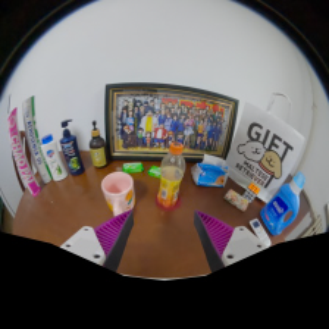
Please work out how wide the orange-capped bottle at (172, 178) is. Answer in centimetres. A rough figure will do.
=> I'd estimate 5 centimetres.
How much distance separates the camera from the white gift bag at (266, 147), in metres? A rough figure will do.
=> Around 0.38 metres.
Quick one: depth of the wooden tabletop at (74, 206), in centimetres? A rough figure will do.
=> Estimated at 34 centimetres.
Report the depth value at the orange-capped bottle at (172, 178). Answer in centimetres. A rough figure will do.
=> The depth is 32 centimetres.
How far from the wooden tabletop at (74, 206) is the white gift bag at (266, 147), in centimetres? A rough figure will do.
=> roughly 75 centimetres
